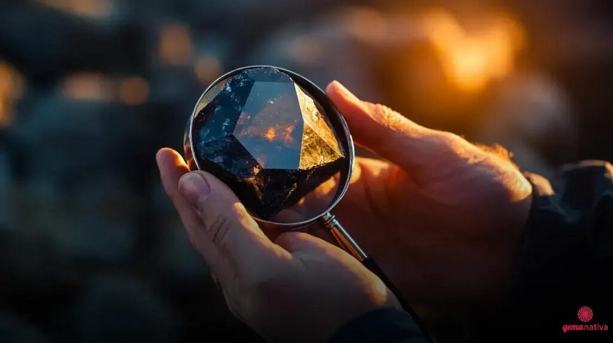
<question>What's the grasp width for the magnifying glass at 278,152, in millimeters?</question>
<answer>74 mm</answer>
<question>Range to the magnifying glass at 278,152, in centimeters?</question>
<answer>47.1 cm</answer>
